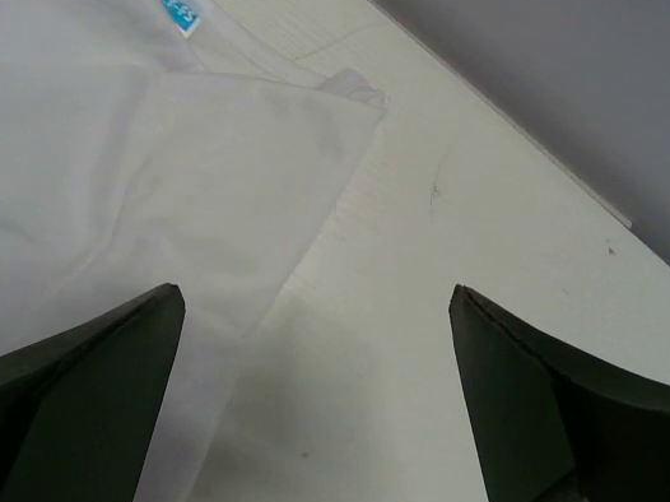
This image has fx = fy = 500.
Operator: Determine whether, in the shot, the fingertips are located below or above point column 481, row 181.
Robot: Below.
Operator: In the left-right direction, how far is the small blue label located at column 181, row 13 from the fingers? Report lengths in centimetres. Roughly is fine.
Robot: 7 cm to the left.
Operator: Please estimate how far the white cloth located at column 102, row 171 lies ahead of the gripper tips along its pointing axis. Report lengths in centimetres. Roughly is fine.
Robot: 7 cm.
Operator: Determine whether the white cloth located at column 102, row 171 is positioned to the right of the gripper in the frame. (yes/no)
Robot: No.
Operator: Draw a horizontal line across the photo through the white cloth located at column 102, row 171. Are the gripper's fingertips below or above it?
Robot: Below.
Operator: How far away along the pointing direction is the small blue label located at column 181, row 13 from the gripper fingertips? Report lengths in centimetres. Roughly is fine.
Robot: 14 cm.
